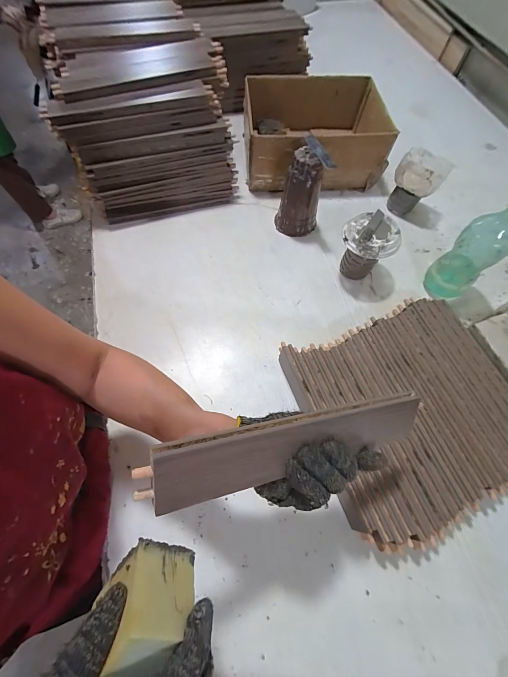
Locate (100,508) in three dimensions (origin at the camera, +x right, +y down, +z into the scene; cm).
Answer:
(-20.4, 22.5, 37.2)

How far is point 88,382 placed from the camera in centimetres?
32.0

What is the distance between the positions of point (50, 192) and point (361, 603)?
8.349ft

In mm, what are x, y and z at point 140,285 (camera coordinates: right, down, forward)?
(-239, -107, 620)

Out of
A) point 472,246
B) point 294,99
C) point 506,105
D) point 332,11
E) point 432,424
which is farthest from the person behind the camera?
point 332,11

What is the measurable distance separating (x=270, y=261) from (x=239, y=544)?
1.770 ft

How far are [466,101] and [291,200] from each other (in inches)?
30.77

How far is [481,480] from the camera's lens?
0.439 metres

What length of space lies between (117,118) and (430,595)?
3.001 feet

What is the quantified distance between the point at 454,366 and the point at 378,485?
0.801 ft

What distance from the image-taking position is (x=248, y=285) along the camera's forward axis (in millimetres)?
641

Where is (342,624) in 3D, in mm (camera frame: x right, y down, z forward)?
(115, 378, 384)

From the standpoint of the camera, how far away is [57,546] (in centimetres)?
28.3

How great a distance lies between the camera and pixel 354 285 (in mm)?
664

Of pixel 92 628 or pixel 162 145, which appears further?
pixel 162 145

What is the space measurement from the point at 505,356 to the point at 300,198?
0.469 meters

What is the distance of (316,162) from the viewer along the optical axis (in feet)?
1.932

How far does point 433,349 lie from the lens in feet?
1.761

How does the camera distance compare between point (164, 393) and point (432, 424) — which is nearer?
point (164, 393)

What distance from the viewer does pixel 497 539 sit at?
453 millimetres

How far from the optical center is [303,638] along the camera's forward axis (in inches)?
14.65

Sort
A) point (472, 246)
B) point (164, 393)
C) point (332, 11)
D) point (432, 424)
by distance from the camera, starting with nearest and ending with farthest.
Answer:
point (164, 393) < point (432, 424) < point (472, 246) < point (332, 11)

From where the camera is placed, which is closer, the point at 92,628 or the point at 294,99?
the point at 92,628
